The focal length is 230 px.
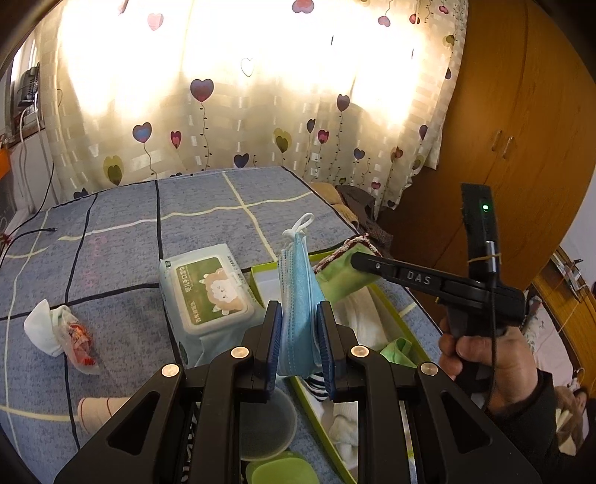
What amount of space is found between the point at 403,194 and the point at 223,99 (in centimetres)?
86.5

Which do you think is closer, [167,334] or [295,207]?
[167,334]

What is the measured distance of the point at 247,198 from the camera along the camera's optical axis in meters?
0.455

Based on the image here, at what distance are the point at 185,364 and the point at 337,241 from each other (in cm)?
30.7

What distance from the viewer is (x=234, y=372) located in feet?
0.223

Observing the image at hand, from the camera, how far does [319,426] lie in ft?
0.518

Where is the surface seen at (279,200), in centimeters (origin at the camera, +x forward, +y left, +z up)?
(46.7, 3.4, 10.2)

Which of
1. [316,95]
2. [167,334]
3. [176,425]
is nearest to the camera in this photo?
[176,425]

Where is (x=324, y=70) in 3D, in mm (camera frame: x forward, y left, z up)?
(532, -85, 542)

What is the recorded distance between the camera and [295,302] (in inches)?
4.65

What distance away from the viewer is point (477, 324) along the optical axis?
0.124 m

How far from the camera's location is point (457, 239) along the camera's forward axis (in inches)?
31.27

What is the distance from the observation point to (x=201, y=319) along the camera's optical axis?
0.568ft

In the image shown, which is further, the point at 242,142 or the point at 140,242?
the point at 242,142

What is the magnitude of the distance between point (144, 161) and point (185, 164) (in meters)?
0.129

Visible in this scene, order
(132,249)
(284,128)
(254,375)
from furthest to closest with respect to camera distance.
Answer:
(284,128) → (132,249) → (254,375)

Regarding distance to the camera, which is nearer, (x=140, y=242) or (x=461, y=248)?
(x=140, y=242)

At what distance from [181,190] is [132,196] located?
11.3 cm

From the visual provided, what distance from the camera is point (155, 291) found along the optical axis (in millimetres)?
250

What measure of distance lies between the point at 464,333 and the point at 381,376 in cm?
12.4

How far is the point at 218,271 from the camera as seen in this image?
22.2 cm

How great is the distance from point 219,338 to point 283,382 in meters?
0.091

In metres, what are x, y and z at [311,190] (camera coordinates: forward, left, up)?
(0.508, -0.036, 0.135)
